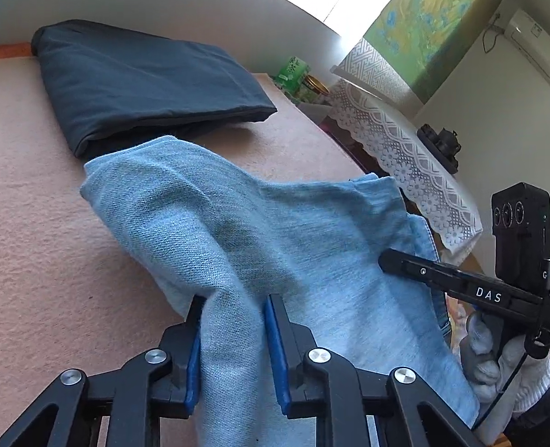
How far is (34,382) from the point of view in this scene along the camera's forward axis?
7.5cm

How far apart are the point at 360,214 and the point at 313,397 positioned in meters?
0.171

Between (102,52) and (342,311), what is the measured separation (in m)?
0.324

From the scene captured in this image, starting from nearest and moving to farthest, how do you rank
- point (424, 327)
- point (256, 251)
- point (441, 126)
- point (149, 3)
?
point (256, 251)
point (424, 327)
point (149, 3)
point (441, 126)

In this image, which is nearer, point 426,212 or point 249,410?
point 249,410

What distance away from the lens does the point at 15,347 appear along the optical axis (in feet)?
0.258

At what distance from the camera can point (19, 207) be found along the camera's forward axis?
4.64 inches

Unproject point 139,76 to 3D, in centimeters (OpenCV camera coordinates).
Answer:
(-12.3, -14.0, 22.0)

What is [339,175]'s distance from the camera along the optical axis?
0.407m

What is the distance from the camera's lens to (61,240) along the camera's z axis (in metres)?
0.126

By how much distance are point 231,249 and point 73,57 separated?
0.243m

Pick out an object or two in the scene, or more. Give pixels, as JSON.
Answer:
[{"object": "lace cloth", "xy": [405, 144]}]

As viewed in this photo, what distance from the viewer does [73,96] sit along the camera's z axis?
16.7 centimetres

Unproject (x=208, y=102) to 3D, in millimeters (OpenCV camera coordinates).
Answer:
(-61, -116, 251)

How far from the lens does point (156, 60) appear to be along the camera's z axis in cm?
26.4

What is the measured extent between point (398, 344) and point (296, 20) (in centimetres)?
66.0

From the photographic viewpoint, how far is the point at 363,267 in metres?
0.213

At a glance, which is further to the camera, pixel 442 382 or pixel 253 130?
pixel 253 130
